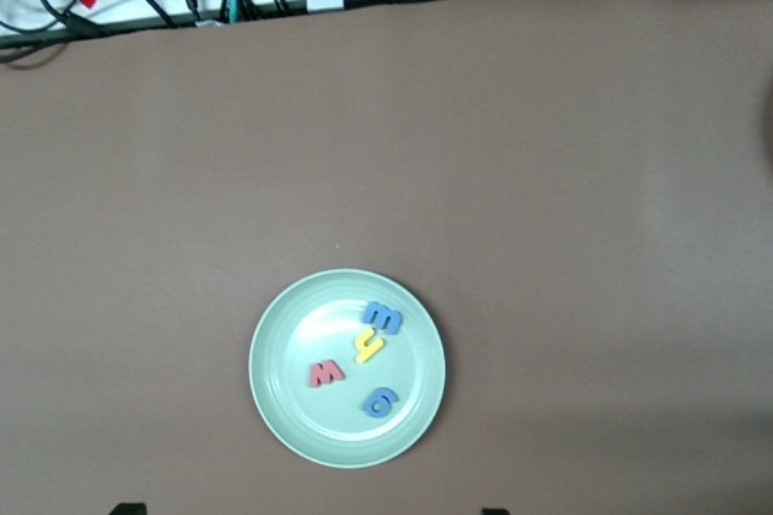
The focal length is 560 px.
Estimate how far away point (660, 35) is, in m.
0.53
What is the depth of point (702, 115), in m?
0.52
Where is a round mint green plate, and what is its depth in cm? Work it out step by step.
Position in the image: (280, 405)
Opposite edges: (347, 269), (347, 467)
Apparent span = 467 - 269 = 198 px
Physical span ≈ 20.1 cm
Depth = focal length × physical span / apparent span = 560 × 20.1 / 198 = 56.8 cm
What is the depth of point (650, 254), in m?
0.53
